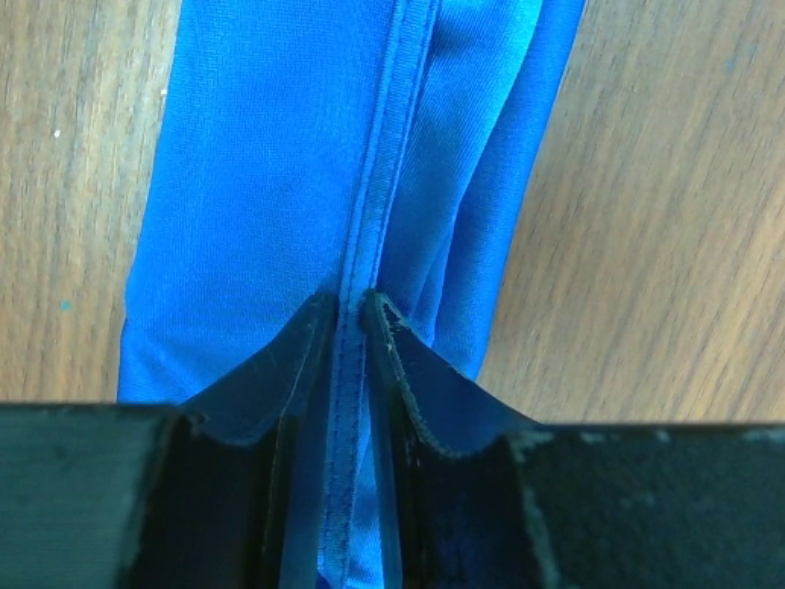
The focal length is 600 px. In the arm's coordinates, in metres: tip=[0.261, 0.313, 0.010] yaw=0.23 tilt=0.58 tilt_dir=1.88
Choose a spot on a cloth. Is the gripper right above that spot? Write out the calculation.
Cloth: pixel (380, 12)
Going straight down, the gripper lands at: (345, 306)
Gap right in the picture ≈ 0.008 m
Gap up in the picture ≈ 0.068 m
Picture right, in the arm's axes = (cos(yaw), sin(yaw)) = (cos(0.23), sin(0.23)) = (0.974, 0.228)
Picture up, in the arm's axes = (-sin(yaw), cos(yaw)) = (-0.228, 0.974)
Move = gap right * picture right + gap up * picture up = 0.008 * (0.974, 0.228) + 0.068 * (-0.228, 0.974) = (-0.008, 0.068) m
Target = tip + move = (0.261, 0.313) + (-0.008, 0.068) = (0.253, 0.381) m
Length of the move = sqrt((-0.008)^2 + 0.068^2) = 0.068 m
Lined up (within 0.02 m)? 0.068 >= 0.02, so no
